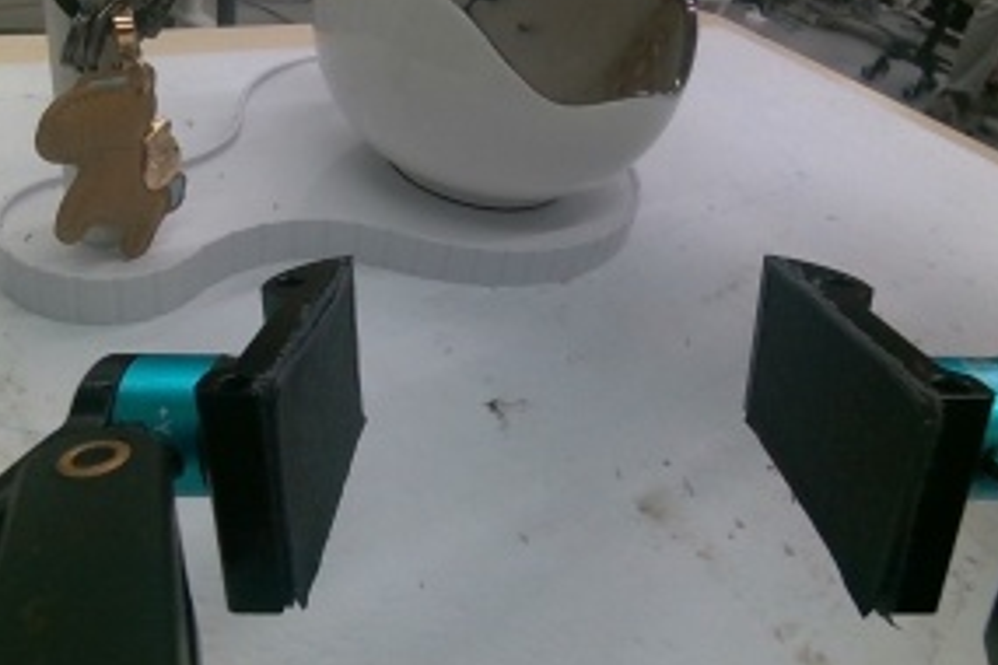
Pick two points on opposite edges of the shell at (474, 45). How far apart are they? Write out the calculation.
Physical size ≈ 13.0 cm
Edges: (319, 35), (686, 60)
Apparent size = √((686 - 319)² + (60 - 35)²) = 368 px
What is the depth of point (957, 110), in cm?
287.9
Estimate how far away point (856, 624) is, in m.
0.192
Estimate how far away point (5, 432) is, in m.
0.177
